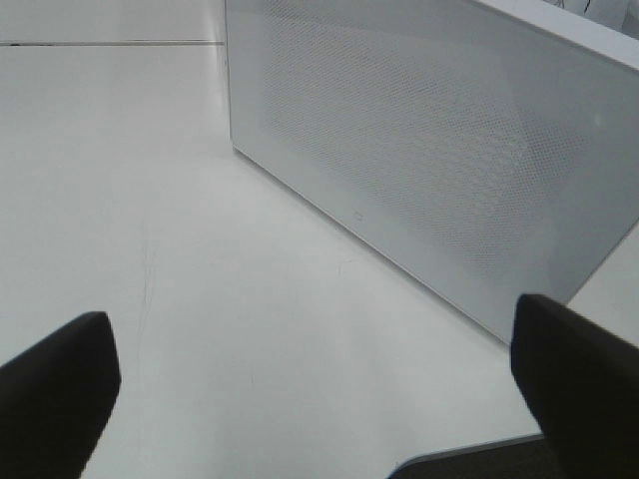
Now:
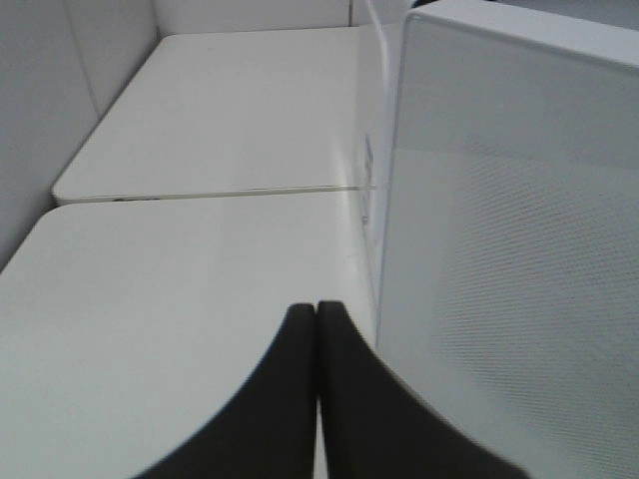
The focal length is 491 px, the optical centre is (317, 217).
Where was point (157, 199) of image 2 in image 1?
[49, 45]
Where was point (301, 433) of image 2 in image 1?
on the gripper
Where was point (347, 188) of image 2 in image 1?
[216, 43]
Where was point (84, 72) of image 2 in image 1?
out of view
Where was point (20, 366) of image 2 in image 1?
out of view
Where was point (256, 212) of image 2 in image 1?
[139, 58]
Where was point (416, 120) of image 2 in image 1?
out of view
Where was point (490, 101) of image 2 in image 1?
out of view
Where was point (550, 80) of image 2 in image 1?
out of view
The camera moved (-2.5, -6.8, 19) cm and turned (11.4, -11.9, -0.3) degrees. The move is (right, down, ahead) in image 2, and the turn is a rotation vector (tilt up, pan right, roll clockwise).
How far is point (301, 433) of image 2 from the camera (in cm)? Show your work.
In image 1: it moves with the camera, so can't triangulate
Depth by eye ≈ 6.8 cm
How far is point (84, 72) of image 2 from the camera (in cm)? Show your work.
In image 1: out of view, so can't triangulate
Depth by eye ≈ 71.2 cm
